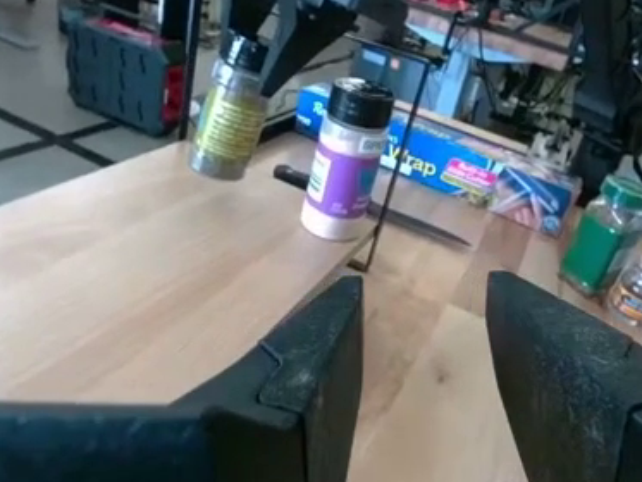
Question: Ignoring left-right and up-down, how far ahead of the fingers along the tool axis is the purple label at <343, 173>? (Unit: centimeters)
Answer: 27.3 cm from the fingertips.

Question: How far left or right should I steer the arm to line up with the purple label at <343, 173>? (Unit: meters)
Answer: Maybe 0.029 m left.

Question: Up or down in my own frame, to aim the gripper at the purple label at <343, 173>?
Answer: Go down.

